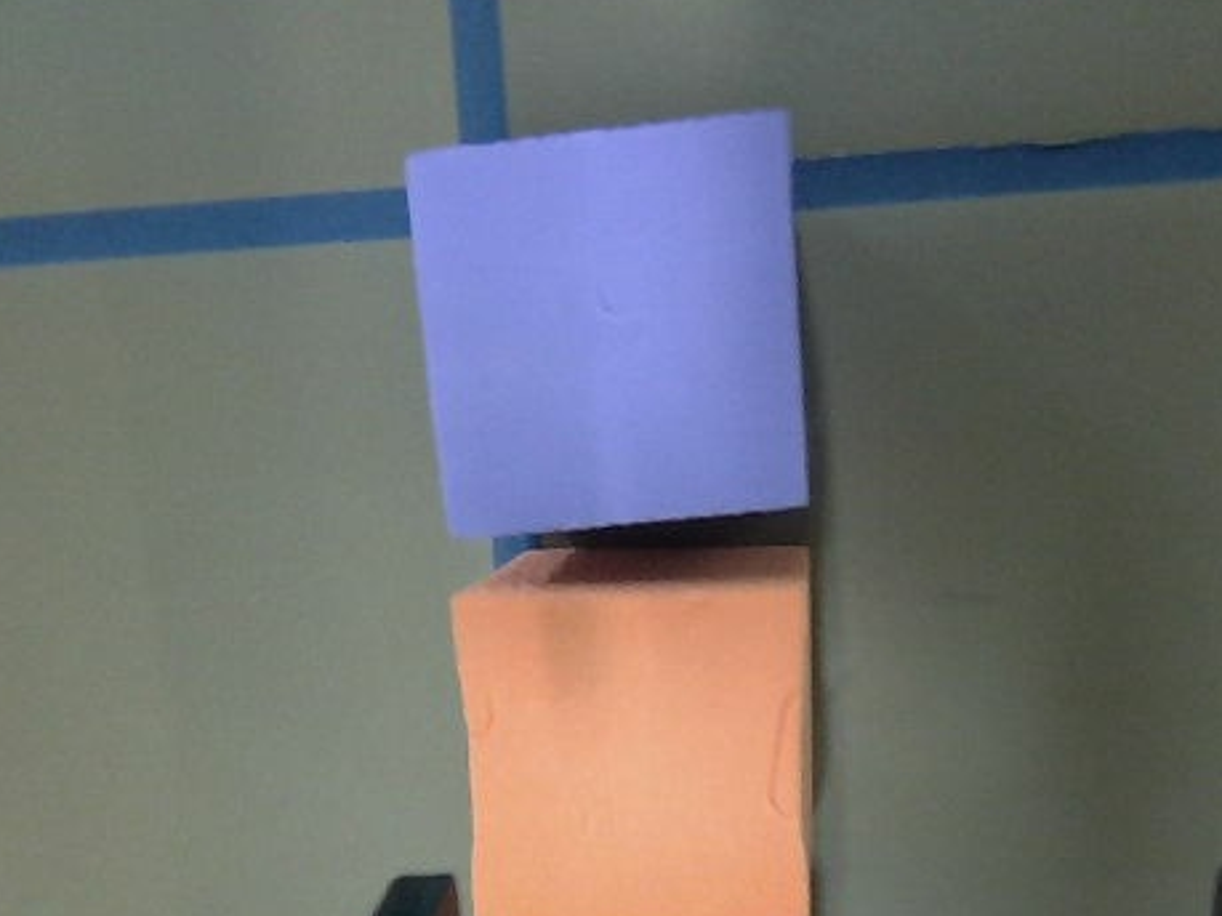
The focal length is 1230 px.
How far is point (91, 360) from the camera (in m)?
0.245
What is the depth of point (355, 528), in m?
0.244
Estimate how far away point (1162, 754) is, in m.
0.241
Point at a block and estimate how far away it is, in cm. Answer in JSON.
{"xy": [603, 270], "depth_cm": 18.6}
